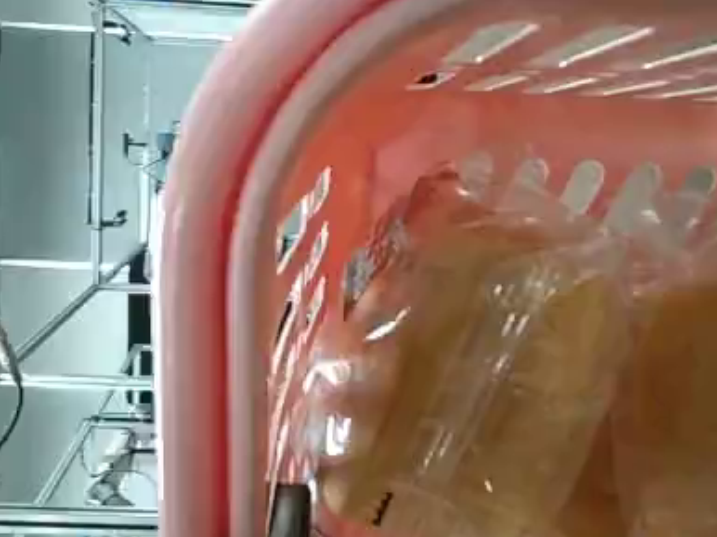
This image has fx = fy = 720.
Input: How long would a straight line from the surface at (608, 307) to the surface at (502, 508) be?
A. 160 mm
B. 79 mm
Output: B
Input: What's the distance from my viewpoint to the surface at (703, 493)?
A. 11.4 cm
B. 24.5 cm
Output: B
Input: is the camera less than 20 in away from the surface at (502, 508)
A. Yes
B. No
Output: A
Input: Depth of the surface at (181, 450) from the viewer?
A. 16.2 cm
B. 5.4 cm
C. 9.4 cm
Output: C
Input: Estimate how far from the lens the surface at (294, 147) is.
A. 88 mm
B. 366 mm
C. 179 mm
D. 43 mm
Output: A
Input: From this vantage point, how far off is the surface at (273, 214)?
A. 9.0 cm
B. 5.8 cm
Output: A
